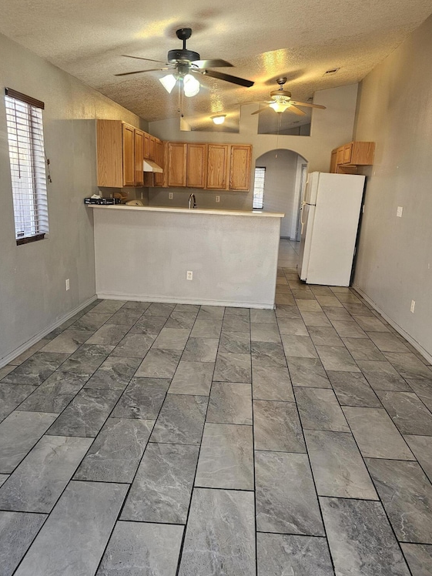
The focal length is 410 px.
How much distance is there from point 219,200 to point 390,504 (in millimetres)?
6645

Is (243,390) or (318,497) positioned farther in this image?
(243,390)

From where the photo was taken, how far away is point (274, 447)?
2.27 m

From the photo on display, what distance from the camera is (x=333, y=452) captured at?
225 centimetres

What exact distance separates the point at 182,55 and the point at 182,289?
8.35 ft

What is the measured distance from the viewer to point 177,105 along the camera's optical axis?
252 inches

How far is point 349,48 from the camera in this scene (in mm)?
4685

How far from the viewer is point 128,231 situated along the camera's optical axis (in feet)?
16.1

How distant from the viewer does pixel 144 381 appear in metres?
2.99

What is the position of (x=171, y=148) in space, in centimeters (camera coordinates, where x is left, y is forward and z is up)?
(80, 742, 250)

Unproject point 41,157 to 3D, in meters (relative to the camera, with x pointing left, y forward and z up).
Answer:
(1.52, 3.63, 1.13)

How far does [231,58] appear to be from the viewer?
14.4ft

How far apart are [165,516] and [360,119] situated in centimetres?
646

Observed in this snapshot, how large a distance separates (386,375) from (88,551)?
8.23 feet

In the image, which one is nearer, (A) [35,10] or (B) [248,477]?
(B) [248,477]

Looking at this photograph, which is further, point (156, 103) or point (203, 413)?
point (156, 103)

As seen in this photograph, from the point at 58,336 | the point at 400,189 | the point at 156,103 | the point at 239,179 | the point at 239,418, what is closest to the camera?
the point at 239,418

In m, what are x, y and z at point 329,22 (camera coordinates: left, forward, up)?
(-1.03, 3.76, 2.41)

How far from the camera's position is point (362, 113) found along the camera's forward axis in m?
6.35

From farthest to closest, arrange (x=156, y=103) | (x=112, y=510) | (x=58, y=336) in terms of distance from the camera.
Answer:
(x=156, y=103)
(x=58, y=336)
(x=112, y=510)

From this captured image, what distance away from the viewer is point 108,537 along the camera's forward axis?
1654mm

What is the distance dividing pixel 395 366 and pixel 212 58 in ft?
11.7

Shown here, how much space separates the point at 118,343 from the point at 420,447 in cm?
249
